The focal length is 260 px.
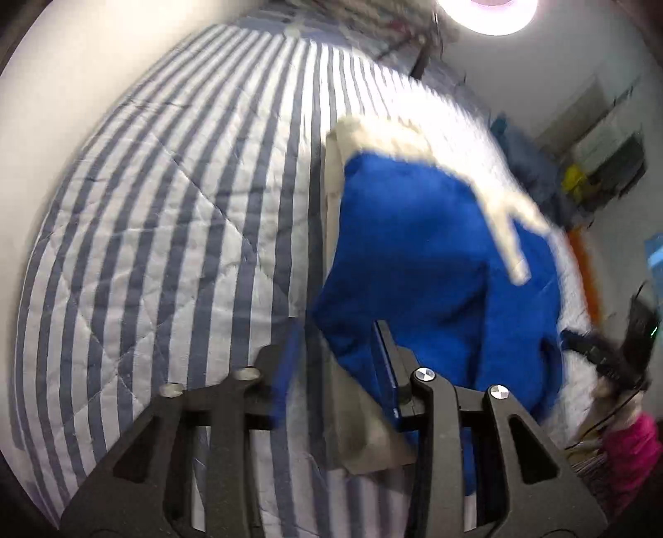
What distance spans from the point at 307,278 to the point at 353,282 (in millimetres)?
35

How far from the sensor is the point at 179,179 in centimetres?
13.7

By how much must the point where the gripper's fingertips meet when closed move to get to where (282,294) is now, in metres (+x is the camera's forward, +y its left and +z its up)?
(0.009, 0.028, 0.017)

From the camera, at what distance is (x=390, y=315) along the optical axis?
123 mm

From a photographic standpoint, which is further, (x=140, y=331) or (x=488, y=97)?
(x=488, y=97)

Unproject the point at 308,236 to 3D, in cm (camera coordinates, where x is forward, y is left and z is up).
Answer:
(16.2, 1.6, 1.6)

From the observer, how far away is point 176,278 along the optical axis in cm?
11.6

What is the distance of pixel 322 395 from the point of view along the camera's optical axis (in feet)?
0.40

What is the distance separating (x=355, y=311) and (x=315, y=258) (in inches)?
1.86

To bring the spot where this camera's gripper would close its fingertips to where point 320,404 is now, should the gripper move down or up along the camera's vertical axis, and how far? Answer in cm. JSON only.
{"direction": "down", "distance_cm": 4.1}

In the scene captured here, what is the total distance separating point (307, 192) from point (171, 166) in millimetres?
100

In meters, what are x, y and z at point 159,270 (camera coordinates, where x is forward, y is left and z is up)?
(0.113, 0.092, -0.004)

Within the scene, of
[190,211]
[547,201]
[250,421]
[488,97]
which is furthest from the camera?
[488,97]

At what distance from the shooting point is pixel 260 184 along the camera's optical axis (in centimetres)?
16.4

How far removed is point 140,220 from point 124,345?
0.07 m

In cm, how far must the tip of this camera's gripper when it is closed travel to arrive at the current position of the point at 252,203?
9.2

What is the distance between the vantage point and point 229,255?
13.5 centimetres

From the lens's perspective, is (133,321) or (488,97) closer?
(133,321)

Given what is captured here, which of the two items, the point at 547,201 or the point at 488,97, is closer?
the point at 547,201

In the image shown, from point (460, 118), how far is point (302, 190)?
494mm

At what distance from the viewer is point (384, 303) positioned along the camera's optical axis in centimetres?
12.3

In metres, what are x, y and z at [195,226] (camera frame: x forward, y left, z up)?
(0.131, 0.080, 0.020)

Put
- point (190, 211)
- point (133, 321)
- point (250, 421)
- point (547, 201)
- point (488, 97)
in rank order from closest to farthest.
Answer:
point (250, 421)
point (133, 321)
point (190, 211)
point (547, 201)
point (488, 97)

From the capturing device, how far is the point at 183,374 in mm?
99

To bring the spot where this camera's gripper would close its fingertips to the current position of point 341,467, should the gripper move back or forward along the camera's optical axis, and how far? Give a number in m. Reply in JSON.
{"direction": "back", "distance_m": 0.024}

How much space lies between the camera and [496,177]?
37.3 centimetres

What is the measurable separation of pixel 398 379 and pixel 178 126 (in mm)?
220
